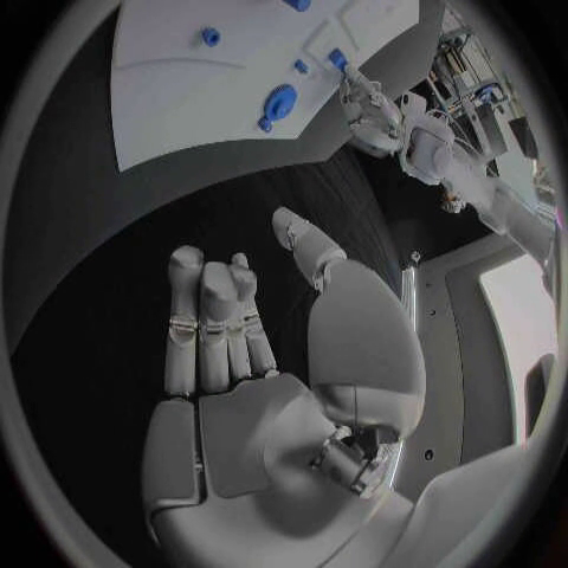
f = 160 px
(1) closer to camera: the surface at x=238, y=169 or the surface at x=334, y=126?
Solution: The surface at x=238, y=169.
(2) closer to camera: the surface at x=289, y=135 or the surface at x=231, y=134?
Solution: The surface at x=231, y=134.
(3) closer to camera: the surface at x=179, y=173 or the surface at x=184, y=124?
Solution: The surface at x=184, y=124.
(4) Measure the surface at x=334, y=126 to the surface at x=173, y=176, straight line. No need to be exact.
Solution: 19 in.
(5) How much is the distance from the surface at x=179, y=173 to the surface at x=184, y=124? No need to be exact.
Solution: 3 in.
